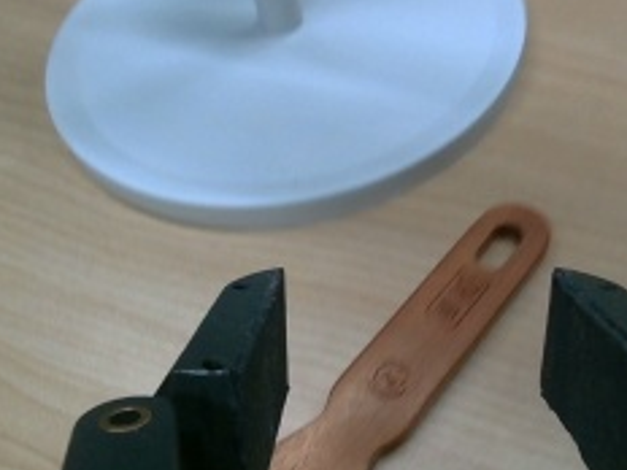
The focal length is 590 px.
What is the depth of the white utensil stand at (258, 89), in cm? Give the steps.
Actual size ~ 18.9 cm
Edge pixels: (47, 89), (506, 89)
Size in pixels = 506 - 47 = 459 px
Depth = focal length * actual size / size in pixels = 590 * 18.9 / 459 = 24.3 cm
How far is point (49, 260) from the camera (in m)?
0.211
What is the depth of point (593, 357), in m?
0.087
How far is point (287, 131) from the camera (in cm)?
22.1
